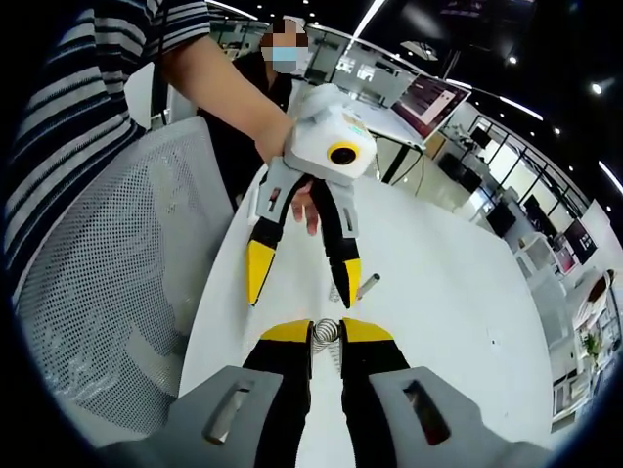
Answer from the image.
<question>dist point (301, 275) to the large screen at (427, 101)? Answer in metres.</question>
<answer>approx. 0.69 m</answer>
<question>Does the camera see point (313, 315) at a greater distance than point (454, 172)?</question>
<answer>no</answer>
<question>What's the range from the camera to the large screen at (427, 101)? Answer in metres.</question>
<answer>approx. 0.52 m</answer>
